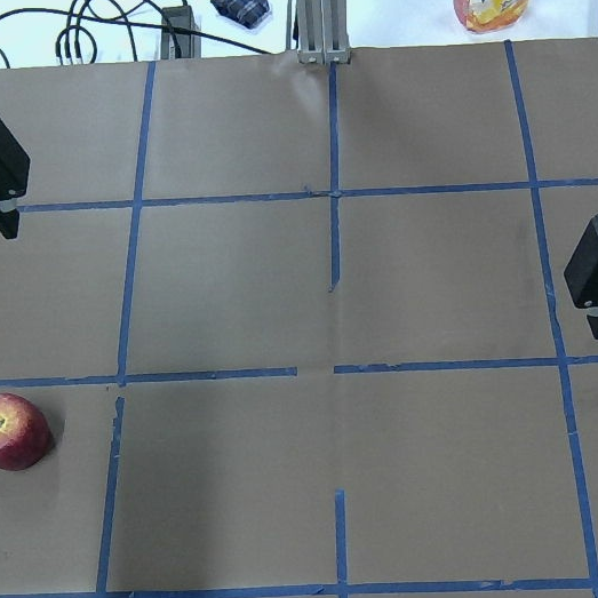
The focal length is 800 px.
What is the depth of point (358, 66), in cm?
106.0
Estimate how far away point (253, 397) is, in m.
0.87
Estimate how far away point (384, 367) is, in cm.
87.8
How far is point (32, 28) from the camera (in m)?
1.24
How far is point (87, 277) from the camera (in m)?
0.95
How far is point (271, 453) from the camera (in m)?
0.85
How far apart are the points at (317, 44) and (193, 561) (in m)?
0.67
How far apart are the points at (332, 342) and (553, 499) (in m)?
0.29
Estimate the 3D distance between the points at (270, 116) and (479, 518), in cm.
58.2
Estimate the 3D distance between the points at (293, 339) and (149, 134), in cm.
36.1
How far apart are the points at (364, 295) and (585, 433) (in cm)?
28.7
